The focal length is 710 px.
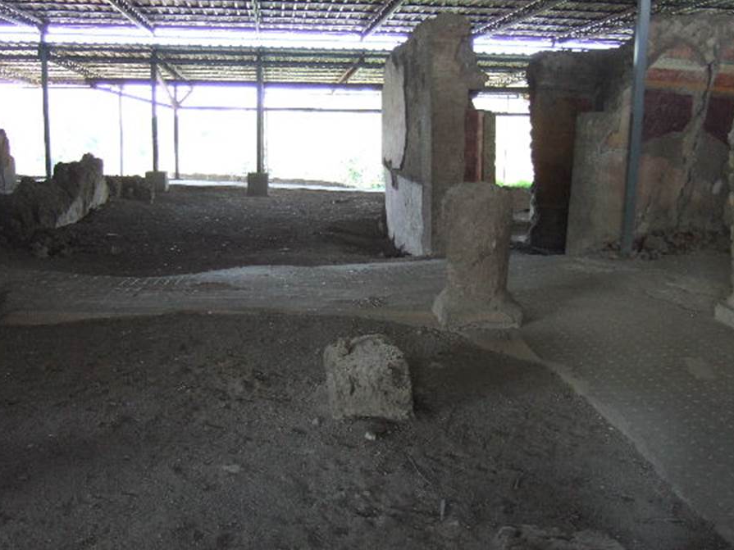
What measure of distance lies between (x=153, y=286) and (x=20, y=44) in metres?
11.7

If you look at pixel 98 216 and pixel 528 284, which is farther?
pixel 98 216

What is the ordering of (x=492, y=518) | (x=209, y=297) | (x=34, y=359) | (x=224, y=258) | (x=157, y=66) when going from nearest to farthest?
1. (x=492, y=518)
2. (x=34, y=359)
3. (x=209, y=297)
4. (x=224, y=258)
5. (x=157, y=66)

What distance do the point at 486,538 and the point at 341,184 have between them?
23250 millimetres

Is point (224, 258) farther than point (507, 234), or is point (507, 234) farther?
point (224, 258)

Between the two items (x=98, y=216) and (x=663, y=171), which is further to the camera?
(x=98, y=216)

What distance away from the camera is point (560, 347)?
16.1 ft

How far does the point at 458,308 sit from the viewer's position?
526 centimetres

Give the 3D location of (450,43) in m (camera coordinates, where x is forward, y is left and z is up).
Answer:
(8.36, -0.98, 2.72)

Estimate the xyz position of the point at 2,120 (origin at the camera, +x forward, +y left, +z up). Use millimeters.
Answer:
(33672, 17127, 7285)

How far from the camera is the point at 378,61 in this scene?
17141 mm

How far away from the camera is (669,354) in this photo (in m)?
4.64

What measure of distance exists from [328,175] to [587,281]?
27.9 m

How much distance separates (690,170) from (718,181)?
1.06 ft

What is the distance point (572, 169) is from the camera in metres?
8.74

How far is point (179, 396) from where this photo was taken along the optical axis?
164 inches

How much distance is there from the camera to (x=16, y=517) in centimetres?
299

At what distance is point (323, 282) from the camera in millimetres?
6601

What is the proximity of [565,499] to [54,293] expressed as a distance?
455cm

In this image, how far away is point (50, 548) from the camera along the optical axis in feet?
9.18

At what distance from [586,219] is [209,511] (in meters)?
5.95

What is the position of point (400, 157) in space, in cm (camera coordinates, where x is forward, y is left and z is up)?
(1055, -50, 174)

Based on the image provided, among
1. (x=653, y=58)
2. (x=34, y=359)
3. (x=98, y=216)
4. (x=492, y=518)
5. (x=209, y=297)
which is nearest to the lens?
(x=492, y=518)
